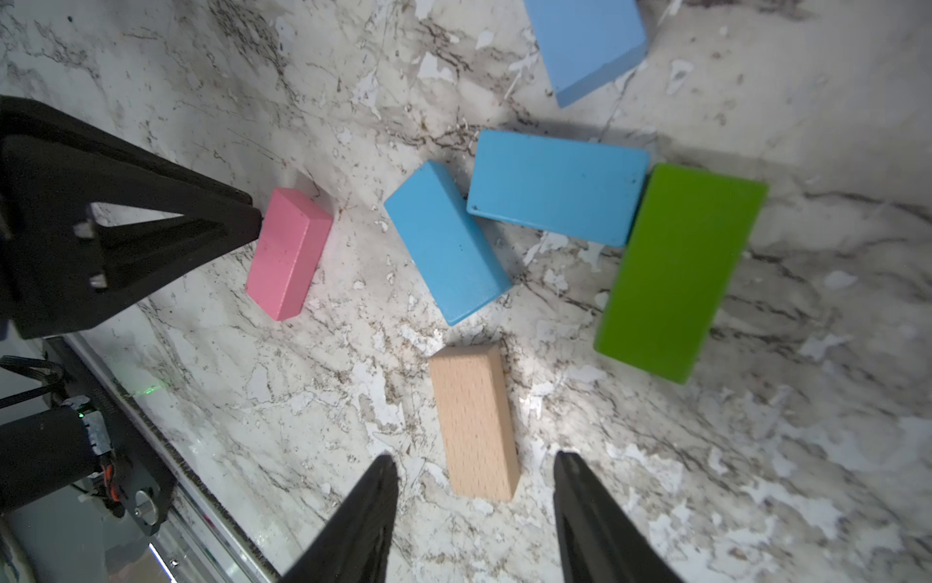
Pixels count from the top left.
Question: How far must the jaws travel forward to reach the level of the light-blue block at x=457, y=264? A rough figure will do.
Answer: 6 cm.

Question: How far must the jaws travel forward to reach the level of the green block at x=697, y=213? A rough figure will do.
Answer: 3 cm.

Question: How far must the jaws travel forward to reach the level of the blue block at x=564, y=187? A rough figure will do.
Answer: 5 cm.

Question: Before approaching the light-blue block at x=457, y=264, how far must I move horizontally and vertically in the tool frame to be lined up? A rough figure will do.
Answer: Go 1 cm left and 4 cm up.

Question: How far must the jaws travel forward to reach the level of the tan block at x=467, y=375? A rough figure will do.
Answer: 4 cm.

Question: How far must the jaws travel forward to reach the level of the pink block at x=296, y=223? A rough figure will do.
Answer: 9 cm.

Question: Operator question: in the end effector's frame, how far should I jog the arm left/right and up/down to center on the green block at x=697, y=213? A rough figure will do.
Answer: It's 7 cm right and 6 cm up.

